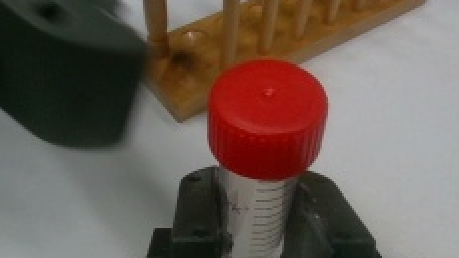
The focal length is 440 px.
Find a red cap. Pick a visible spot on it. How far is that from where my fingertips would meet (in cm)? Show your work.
Where the fingertips would meet: at (245, 208), depth ≈ 11.2 cm
Red cap: at (266, 97), depth ≈ 6.5 cm
Forward = object depth − fingertip depth = 6.5 − 11.2 = -4.7 cm
Right of the fingertips ≈ -0.1 cm
Down from the fingertips ≈ -1.9 cm
Total distance = √(forward² + right² + down²) = √((-4.7)² + (-0.1)² + (-1.9)²) = 5.1 cm
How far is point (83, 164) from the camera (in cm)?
25.8
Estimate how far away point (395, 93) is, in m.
0.30
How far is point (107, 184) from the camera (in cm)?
25.0
